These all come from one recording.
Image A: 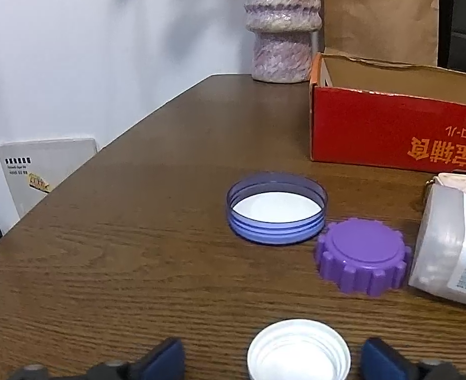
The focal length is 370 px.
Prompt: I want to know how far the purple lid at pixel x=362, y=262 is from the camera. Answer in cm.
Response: 18.1 cm

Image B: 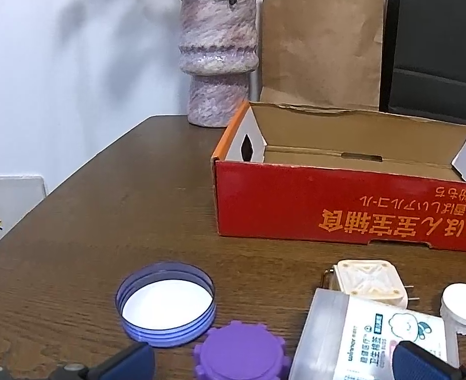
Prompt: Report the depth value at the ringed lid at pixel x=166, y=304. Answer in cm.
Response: 24.0 cm

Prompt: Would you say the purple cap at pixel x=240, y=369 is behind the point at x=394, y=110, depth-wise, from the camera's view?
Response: no

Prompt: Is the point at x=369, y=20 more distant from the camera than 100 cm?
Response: no

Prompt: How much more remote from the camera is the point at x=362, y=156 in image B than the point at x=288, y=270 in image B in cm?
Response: 22.2 cm

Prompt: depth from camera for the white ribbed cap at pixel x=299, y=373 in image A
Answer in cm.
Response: 12.8 cm

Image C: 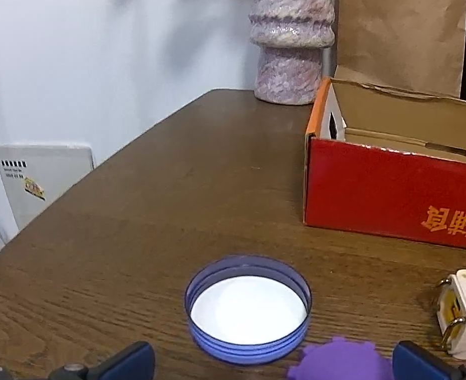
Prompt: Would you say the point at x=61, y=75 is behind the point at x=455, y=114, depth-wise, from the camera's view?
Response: yes

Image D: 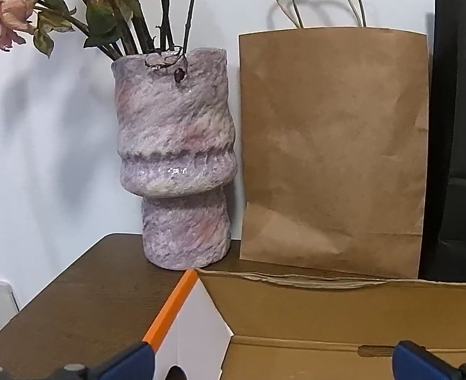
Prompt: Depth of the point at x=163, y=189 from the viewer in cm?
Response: 37.2 cm

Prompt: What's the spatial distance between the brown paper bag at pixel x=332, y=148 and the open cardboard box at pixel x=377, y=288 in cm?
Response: 16.7 cm

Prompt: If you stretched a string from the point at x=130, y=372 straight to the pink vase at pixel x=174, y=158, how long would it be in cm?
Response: 27.5 cm

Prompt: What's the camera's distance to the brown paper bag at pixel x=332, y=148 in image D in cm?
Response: 37.5 cm

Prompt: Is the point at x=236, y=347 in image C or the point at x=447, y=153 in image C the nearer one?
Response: the point at x=236, y=347 in image C

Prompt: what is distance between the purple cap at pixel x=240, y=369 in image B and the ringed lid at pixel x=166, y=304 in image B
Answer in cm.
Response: 8.2 cm

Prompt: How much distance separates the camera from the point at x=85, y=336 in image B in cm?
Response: 22.1 cm

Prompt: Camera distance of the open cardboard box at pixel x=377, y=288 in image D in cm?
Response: 25.3 cm

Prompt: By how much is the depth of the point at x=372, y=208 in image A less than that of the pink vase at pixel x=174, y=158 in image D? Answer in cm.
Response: 11.0 cm

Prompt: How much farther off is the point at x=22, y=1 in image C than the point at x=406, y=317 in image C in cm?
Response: 56.1 cm

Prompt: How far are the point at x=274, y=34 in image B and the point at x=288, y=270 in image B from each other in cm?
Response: 46.8 cm

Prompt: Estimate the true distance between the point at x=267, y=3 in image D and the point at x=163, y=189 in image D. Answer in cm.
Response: 25.1 cm

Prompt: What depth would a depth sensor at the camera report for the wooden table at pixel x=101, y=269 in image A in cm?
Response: 21.9 cm

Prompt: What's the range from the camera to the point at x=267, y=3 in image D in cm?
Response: 41.0 cm

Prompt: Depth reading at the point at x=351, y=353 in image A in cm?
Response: 15.1 cm

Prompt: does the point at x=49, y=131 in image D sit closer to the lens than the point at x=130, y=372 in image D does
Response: no

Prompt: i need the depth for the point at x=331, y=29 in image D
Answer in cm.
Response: 35.4 cm

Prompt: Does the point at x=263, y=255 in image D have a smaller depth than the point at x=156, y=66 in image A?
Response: yes

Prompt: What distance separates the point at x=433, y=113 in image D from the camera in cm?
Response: 34.8 cm

